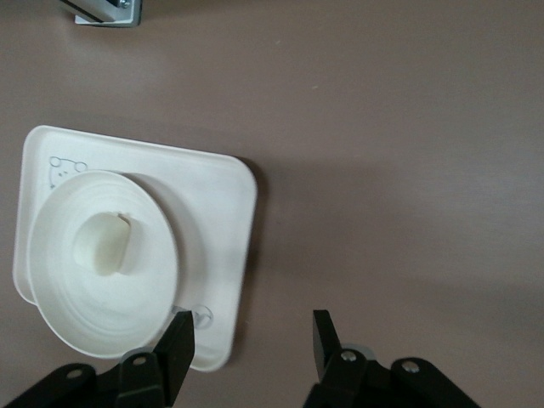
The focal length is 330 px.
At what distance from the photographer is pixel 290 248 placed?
310mm

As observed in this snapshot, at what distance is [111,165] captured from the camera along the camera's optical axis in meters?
0.371

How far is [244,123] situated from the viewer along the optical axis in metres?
0.319

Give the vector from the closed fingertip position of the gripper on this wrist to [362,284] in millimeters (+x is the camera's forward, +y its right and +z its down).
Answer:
(127, 89, 10)

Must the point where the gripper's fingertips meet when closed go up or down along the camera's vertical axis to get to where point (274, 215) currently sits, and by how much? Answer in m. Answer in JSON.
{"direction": "up", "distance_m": 0.050}

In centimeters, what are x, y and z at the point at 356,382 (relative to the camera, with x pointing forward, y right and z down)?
(9.8, 2.5, 5.3)

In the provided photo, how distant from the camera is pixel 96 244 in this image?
13.12 inches

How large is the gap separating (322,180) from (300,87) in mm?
87

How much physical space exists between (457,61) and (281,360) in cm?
30.5

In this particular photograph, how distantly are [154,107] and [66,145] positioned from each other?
0.131 m

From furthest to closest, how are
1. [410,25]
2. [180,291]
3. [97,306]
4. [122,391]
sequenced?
[97,306], [180,291], [410,25], [122,391]

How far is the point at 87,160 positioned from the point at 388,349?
0.377 meters

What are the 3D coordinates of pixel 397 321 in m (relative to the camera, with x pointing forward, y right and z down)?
(0.283, 0.106, 0.101)

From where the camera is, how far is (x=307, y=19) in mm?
294

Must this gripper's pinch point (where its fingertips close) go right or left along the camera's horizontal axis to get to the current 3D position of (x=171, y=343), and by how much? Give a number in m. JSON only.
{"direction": "left", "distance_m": 0.028}

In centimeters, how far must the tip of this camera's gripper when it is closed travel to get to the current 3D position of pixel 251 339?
18.1

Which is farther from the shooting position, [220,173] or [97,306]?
[97,306]

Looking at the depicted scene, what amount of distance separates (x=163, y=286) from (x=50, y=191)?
0.195 meters

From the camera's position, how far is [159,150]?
13.75 inches

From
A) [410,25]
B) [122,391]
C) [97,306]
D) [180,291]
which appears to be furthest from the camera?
[97,306]

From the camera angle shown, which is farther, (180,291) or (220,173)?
(180,291)

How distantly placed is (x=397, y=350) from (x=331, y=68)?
25.4cm

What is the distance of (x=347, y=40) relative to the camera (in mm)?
284

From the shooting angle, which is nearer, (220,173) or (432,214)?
(432,214)

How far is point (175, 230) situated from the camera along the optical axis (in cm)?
34.7

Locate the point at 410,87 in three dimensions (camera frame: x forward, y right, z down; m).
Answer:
(0.270, 0.112, -0.097)

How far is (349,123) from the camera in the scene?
287mm
